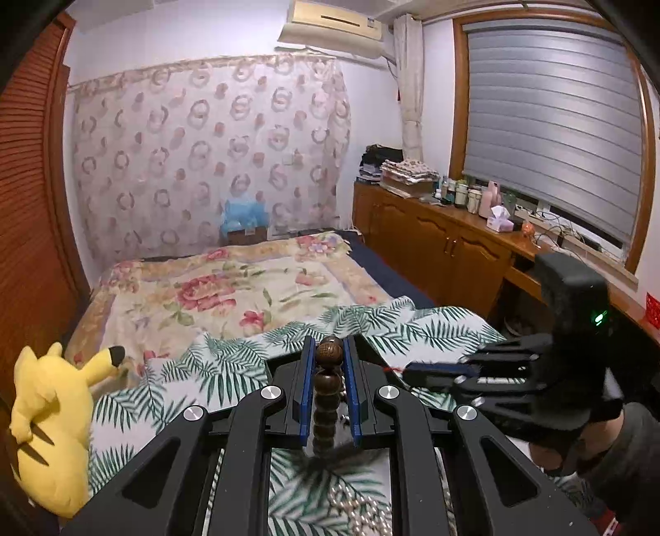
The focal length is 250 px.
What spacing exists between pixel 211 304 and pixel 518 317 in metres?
1.635

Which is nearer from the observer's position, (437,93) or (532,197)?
(532,197)

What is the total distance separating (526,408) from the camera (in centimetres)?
10.5

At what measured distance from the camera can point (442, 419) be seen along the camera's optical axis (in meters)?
0.070

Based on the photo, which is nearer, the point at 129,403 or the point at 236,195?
the point at 129,403

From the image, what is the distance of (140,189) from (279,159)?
3.717ft

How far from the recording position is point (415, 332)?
41.2cm

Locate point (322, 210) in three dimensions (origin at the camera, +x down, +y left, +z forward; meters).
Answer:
(-0.606, 0.064, 2.146)

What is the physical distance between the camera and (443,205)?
1.566 metres

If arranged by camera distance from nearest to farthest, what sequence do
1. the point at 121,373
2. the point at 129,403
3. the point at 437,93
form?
the point at 129,403, the point at 121,373, the point at 437,93

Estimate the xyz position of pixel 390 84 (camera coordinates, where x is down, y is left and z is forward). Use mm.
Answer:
(-1837, -564, 1806)

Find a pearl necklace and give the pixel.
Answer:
[363,511]

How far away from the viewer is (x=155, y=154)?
136.4 cm

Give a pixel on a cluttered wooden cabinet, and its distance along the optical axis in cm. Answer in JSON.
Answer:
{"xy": [454, 239], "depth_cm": 135.5}

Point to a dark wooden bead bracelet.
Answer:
(326, 396)

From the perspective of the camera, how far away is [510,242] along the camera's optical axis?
102.7 centimetres

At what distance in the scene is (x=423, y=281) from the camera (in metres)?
1.668

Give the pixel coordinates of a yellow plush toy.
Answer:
[50, 425]

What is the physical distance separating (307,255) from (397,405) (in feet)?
4.146

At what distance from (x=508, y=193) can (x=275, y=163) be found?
5.701 ft

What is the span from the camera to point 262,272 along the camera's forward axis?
3.741 feet
